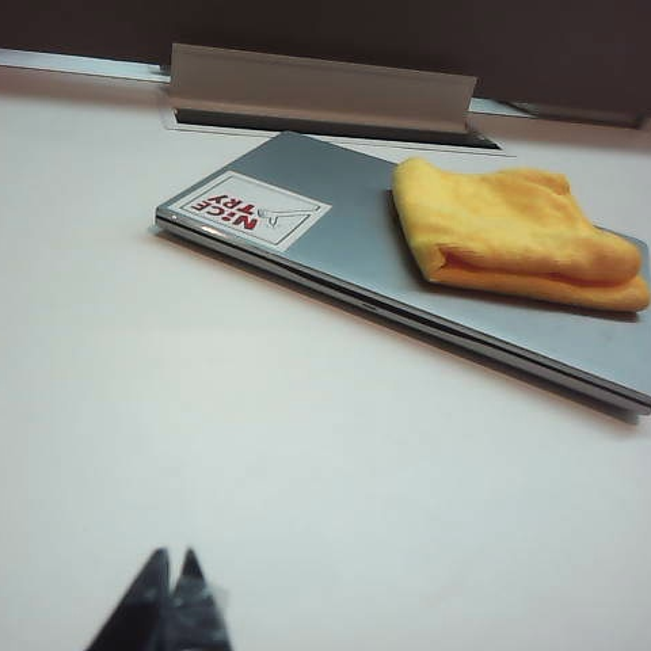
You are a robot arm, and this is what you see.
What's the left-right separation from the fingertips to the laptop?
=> right 5.4 cm
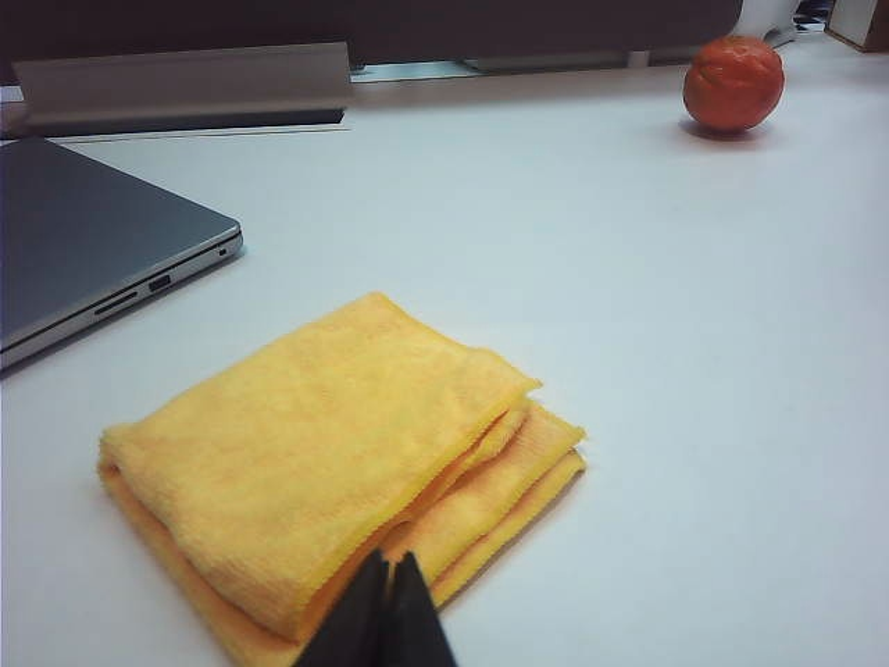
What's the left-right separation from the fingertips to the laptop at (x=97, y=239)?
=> left 22.7 cm
